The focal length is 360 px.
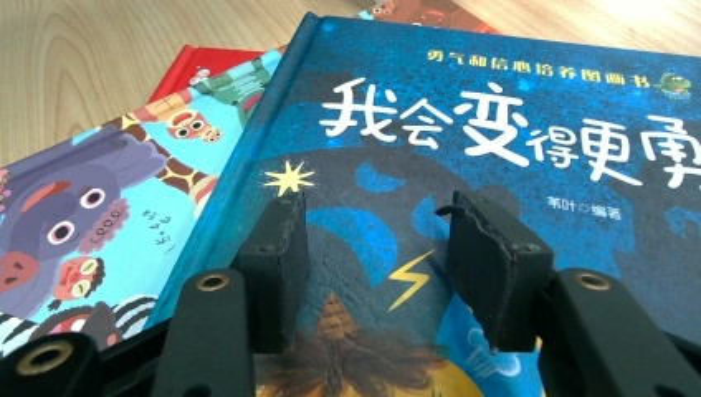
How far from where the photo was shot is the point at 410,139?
5.28 inches

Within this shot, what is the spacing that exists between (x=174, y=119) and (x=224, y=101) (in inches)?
0.89

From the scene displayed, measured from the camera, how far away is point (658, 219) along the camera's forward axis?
0.11 meters

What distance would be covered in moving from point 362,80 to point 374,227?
0.07 m

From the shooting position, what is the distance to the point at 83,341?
0.184ft

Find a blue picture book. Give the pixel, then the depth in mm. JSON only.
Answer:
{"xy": [511, 124], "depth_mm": 136}

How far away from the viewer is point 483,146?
13.1 centimetres

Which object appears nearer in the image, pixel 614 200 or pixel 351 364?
pixel 351 364

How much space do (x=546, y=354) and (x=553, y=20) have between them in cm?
22.3

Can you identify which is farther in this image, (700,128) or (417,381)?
(700,128)

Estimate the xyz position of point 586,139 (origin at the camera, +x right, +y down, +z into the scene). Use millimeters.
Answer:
(87, -22, 131)

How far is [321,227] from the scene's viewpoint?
0.12 metres

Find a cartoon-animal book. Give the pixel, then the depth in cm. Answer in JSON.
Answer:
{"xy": [91, 199], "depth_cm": 13.6}

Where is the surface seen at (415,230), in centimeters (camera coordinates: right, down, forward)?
(2.1, 1.0, 11.4)

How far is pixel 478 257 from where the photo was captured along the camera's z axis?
0.254 feet

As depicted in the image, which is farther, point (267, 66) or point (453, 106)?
point (267, 66)

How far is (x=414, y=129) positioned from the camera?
137 millimetres

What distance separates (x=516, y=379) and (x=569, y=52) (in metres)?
0.14

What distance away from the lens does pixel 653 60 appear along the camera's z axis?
15.3cm
